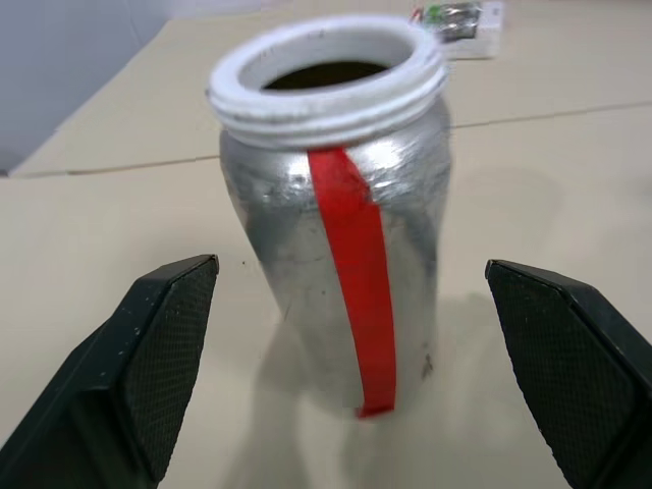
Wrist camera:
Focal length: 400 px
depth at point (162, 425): 6.8 cm.
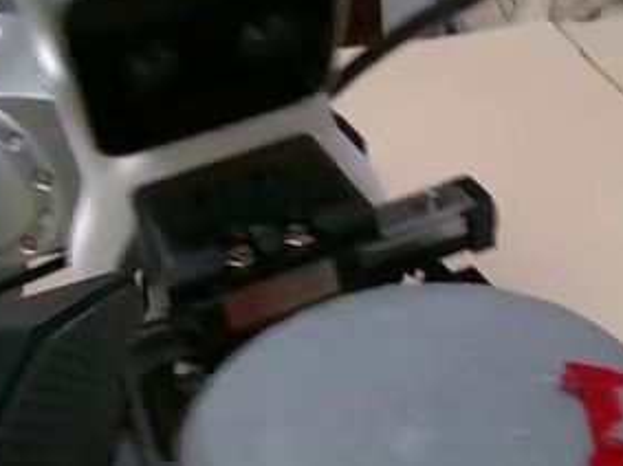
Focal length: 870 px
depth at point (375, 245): 13.6 cm.
